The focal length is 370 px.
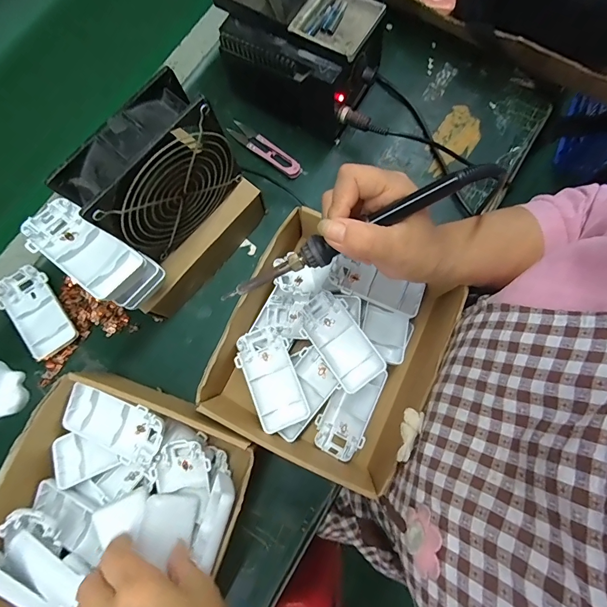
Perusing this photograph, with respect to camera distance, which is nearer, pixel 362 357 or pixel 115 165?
pixel 115 165

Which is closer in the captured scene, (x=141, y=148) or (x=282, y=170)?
(x=141, y=148)

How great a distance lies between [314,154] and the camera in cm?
44.2

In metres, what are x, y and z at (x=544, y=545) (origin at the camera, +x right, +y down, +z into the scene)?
(0.128, 0.128, 0.194)

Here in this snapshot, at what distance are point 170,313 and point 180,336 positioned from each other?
0.03 metres

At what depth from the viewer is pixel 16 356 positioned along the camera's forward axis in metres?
0.41

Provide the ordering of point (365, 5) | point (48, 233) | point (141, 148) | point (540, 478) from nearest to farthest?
point (540, 478)
point (141, 148)
point (48, 233)
point (365, 5)

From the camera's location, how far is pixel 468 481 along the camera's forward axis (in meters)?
0.24

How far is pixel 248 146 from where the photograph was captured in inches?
17.38

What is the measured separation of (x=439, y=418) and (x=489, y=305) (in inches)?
3.82

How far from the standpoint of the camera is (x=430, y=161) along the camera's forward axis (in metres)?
0.43

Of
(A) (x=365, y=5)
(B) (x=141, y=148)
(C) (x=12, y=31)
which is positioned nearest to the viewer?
(B) (x=141, y=148)

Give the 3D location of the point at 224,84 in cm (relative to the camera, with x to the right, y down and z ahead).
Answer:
(-9.8, -27.4, 46.3)

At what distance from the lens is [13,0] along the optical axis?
0.52 meters

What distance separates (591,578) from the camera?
165 mm

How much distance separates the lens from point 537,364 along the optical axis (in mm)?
231

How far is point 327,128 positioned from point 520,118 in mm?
240

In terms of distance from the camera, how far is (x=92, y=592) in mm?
266

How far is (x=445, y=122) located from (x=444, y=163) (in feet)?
0.20

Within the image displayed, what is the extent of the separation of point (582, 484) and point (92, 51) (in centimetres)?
70.5

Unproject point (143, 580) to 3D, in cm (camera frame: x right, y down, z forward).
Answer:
(-10.2, 17.8, 25.2)

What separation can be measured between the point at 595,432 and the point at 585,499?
33mm

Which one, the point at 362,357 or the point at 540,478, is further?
the point at 362,357
